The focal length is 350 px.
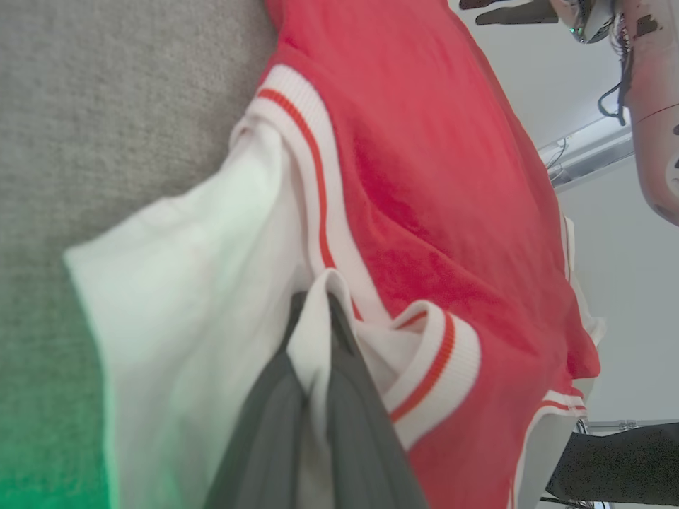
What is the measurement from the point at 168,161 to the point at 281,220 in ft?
0.09

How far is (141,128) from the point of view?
65 mm

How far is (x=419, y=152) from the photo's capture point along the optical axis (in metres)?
0.13

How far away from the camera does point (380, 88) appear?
0.12 meters

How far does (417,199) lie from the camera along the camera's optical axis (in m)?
0.12

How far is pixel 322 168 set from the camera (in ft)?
0.30

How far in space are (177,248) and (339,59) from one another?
0.08 meters

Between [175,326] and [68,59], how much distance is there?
0.174 feet

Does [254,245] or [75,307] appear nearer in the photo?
[75,307]

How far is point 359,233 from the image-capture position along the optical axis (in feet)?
0.34

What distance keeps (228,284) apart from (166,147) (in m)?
0.03

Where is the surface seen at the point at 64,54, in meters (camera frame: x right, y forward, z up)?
(-0.051, 0.057, 0.037)

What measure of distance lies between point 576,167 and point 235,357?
1281 mm

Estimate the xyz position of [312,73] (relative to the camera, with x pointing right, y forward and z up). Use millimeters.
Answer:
(-8, 94, 50)

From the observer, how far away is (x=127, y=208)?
0.06 meters

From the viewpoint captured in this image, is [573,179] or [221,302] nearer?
[221,302]

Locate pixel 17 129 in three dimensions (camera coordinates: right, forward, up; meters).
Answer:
(-0.052, 0.050, 0.020)

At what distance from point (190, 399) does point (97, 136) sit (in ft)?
0.17

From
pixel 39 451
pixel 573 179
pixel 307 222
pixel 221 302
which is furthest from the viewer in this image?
pixel 573 179

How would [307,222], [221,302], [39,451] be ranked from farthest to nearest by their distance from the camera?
[307,222] → [221,302] → [39,451]

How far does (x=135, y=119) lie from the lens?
0.210ft

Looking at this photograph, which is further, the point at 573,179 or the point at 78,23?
the point at 573,179

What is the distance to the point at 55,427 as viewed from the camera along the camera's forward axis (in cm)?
4.9
